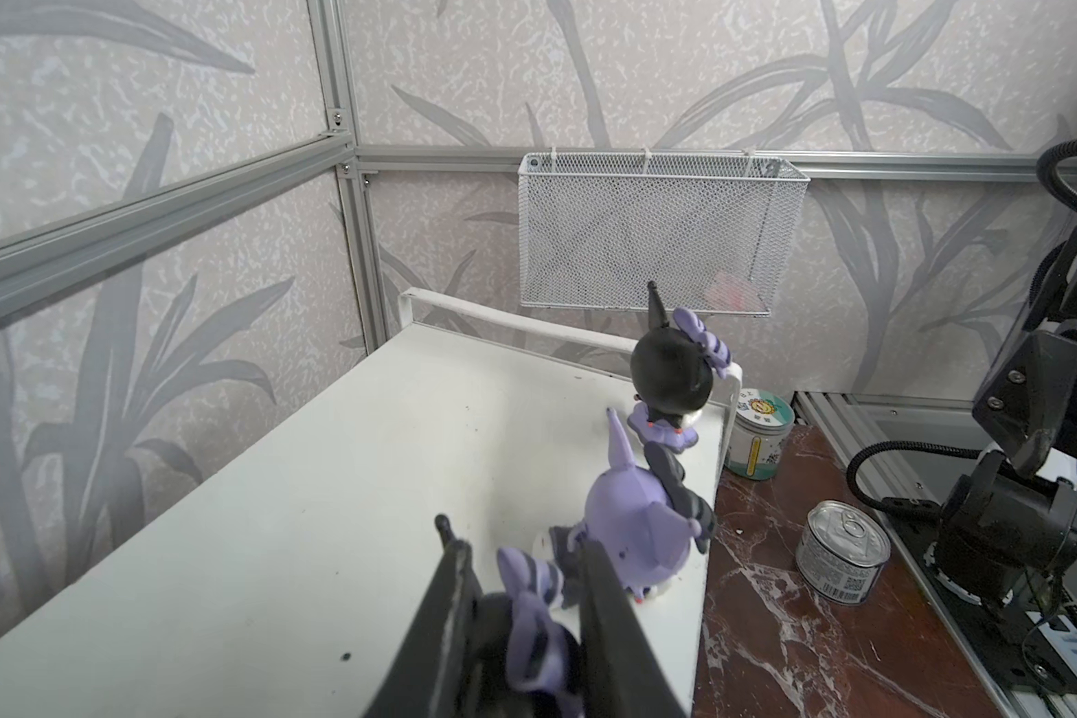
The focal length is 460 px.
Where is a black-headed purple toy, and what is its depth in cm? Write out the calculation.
Location: (679, 355)
Opposite edges: (631, 358), (713, 377)
Size in pixels = sqrt((713 - 631)**2 + (377 - 358)**2) = 84 px
Actual size ~ 3.3 cm
Distance from the camera = focal length * actual size / size in pixels = 460 * 3.3 / 84 = 18.1 cm
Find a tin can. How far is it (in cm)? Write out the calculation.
Location: (844, 547)
Opposite edges: (819, 591), (861, 512)
Size in pixels = sqrt((861 - 819)**2 + (591 - 512)**2) = 89 px
Actual size ~ 9.4 cm
Distance from the camera = focal length * actual size / size in pixels = 460 * 9.4 / 89 = 48.6 cm
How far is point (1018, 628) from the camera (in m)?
0.454
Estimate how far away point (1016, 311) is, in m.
0.700
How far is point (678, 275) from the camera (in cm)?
66.6
